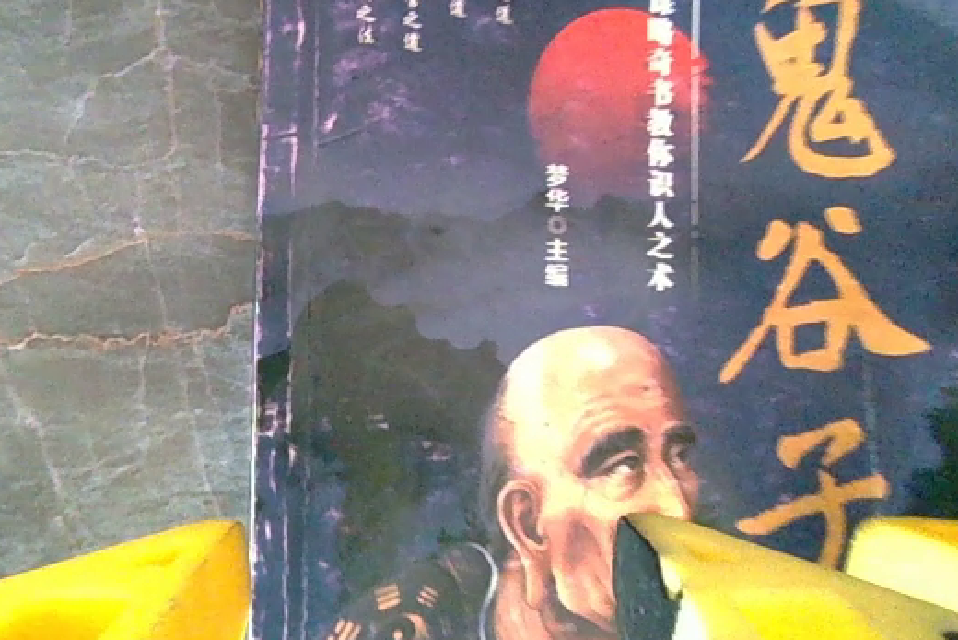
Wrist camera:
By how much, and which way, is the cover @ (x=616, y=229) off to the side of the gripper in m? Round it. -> Right 0.03 m
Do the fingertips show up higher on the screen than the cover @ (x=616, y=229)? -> No
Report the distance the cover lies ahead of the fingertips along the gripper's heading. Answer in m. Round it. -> Approx. 0.05 m
